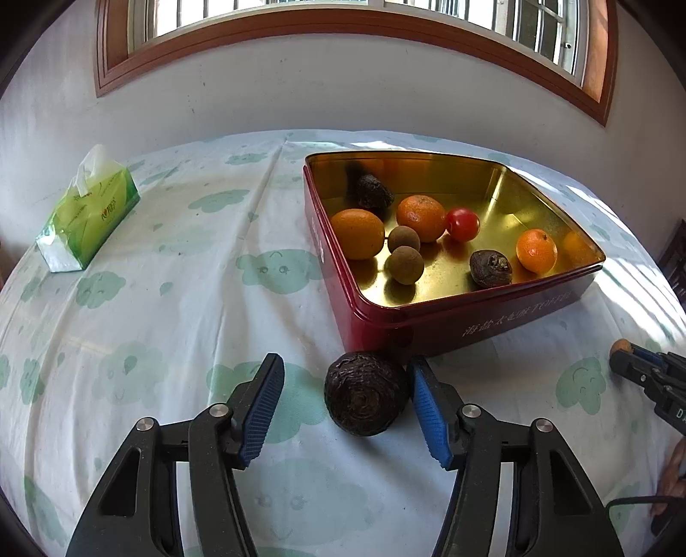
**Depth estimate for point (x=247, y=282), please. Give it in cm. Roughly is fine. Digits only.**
17

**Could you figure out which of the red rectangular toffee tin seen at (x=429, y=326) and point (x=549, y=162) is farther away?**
point (x=549, y=162)

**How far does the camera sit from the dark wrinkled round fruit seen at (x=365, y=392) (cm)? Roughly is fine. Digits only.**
10

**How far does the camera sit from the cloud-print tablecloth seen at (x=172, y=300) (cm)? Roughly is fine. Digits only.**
16

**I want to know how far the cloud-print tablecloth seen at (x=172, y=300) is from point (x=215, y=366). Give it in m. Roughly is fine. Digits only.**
0.07

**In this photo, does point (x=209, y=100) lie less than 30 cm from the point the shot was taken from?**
nope

